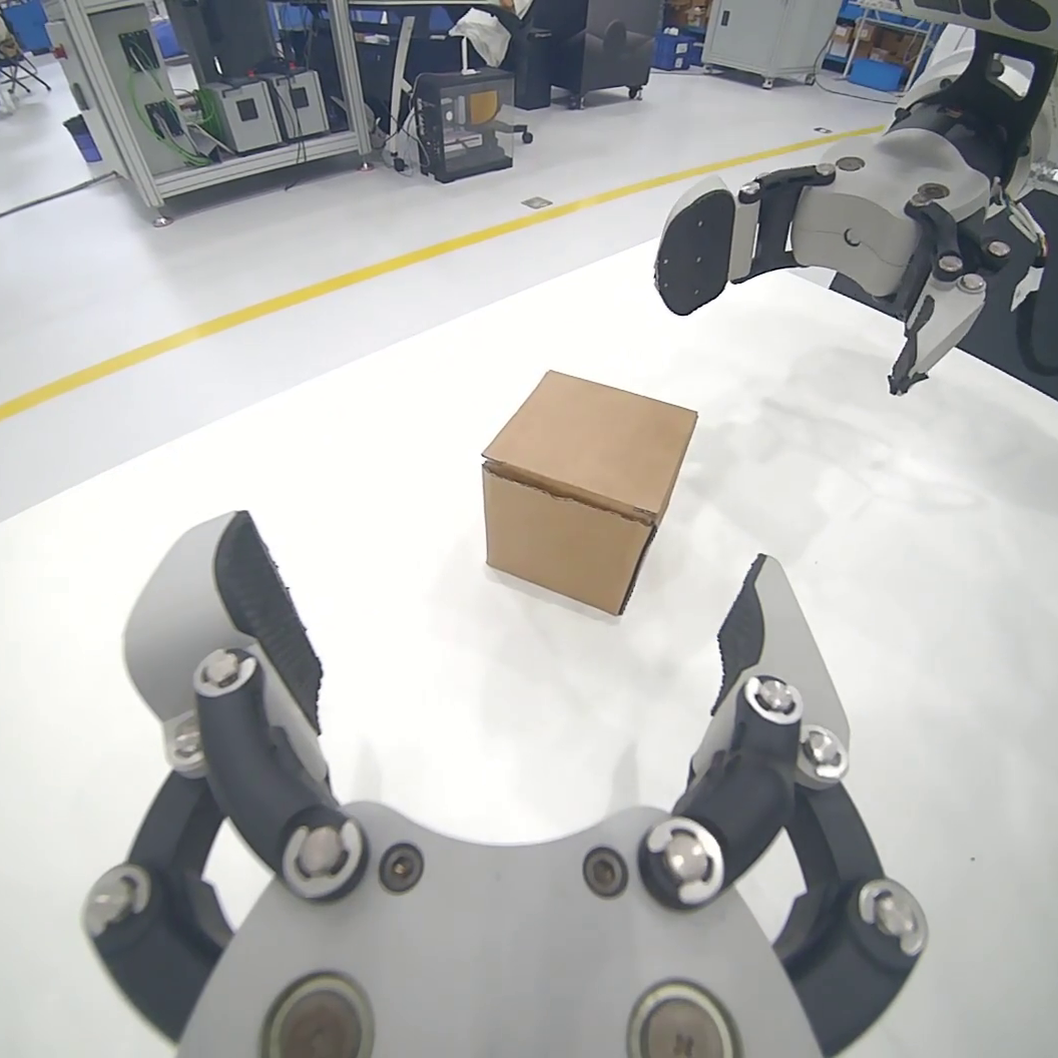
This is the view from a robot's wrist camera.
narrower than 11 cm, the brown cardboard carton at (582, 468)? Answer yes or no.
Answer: yes
